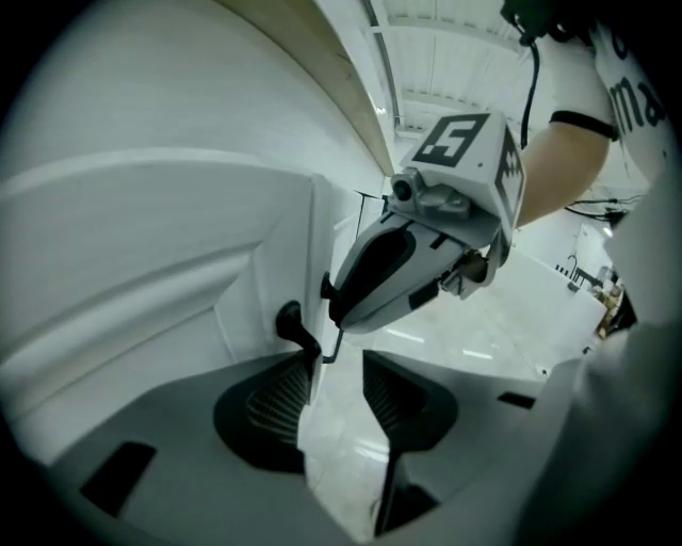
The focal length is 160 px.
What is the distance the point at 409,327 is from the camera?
0.85m

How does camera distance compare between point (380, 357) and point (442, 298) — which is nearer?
point (380, 357)

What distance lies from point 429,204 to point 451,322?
3.691 ft

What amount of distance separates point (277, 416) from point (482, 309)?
160.9 cm

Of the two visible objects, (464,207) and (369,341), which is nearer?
(464,207)

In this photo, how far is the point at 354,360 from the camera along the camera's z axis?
2.151 feet

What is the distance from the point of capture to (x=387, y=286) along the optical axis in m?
0.10

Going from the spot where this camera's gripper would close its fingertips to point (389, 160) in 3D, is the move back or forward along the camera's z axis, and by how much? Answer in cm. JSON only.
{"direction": "forward", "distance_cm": 23.5}

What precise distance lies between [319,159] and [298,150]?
37 millimetres

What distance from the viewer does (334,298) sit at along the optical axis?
5.15 inches

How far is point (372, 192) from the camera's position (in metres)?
0.45

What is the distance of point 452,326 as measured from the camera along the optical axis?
2.882 ft

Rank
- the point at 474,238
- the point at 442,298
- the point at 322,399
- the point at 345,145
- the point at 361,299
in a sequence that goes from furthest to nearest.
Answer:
the point at 442,298 > the point at 322,399 > the point at 345,145 > the point at 361,299 > the point at 474,238

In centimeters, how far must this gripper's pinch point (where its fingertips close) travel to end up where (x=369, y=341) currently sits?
71.5

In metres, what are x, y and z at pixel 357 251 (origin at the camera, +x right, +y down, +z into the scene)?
(0.018, -0.020, 0.148)

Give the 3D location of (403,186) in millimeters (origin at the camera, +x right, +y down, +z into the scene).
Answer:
(51, -69, 113)

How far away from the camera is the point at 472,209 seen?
84mm

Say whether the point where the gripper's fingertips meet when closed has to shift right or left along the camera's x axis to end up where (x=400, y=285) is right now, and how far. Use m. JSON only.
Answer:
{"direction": "right", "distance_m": 0.031}

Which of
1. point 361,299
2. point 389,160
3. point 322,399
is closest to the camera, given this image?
point 361,299

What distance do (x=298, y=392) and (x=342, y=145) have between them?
262 mm

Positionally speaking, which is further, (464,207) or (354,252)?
(354,252)

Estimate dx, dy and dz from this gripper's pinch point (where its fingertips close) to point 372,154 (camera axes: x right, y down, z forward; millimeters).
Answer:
(67, -317, 195)

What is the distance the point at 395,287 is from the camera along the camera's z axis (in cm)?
9.9

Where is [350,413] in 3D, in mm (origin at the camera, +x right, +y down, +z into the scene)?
(41, 501, 467)

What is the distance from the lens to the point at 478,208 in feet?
0.26

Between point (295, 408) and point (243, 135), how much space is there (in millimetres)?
168

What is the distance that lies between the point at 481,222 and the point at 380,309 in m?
0.08
